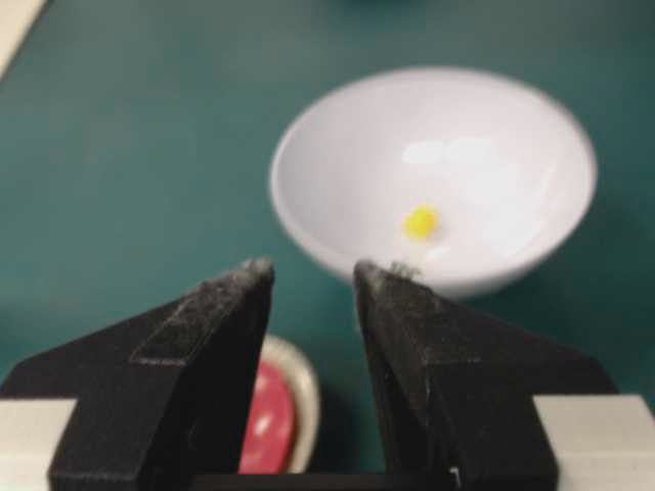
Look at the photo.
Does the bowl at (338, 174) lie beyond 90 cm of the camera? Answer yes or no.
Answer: no
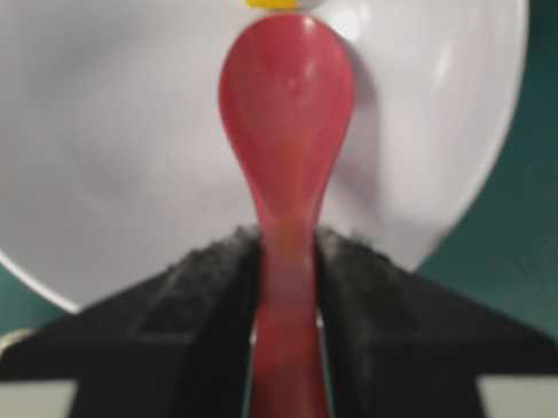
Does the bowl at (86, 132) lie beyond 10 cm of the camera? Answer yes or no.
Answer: yes
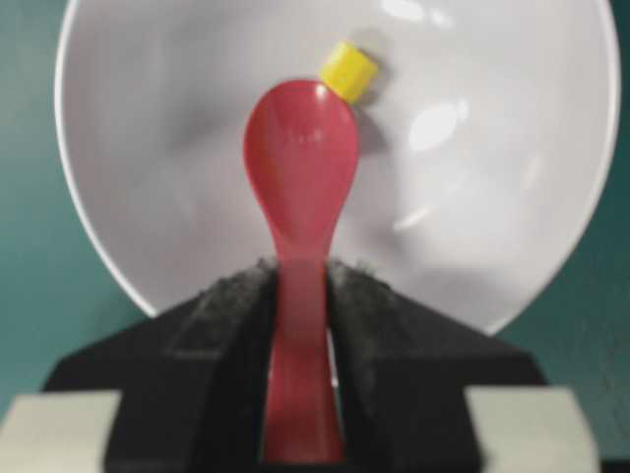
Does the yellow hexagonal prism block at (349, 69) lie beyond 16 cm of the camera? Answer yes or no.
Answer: yes
